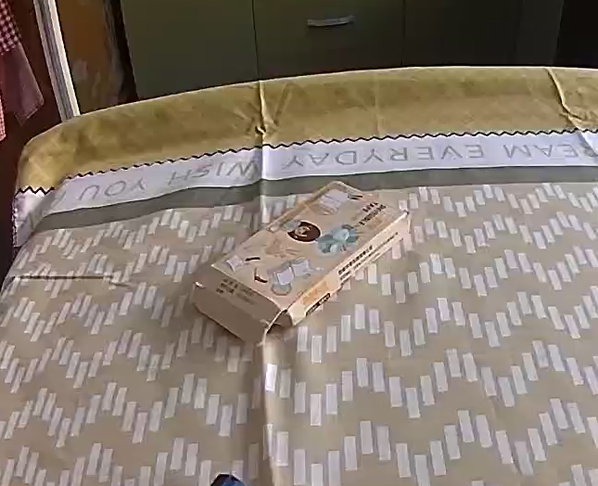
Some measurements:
Tell me the distance from the camera to pixel (591, 253). Give it in cm. Return JSON.
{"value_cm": 29.6}
Range to the flat beige cardboard box @ (304, 260)? Give it in cm. Return JSON.
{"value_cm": 29.6}
What is the true 3D distance from pixel (14, 268) to the flat beige cardboard box @ (304, 260)? Give it in cm. Return JSON.
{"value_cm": 21.0}
Please tell me whether the table @ (506, 376) or pixel (572, 19) is farther from the camera. Return JSON.
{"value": "pixel (572, 19)"}
Pixel (14, 268) vs pixel (9, 363), which is nearer the lens? Return JSON.
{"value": "pixel (9, 363)"}
